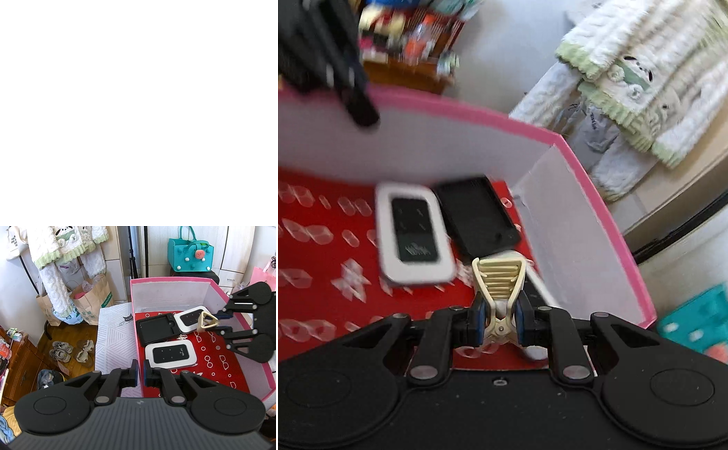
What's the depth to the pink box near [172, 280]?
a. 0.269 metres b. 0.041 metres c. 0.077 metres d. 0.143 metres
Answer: a
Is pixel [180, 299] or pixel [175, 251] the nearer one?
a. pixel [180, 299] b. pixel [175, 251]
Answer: a
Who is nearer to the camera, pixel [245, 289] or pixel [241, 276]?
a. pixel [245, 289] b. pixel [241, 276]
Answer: a
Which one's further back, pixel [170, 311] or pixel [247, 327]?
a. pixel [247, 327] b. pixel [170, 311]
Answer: b
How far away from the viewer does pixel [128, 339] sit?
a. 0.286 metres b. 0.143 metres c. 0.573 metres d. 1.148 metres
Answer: a
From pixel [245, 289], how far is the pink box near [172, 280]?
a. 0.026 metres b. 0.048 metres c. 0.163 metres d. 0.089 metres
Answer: c
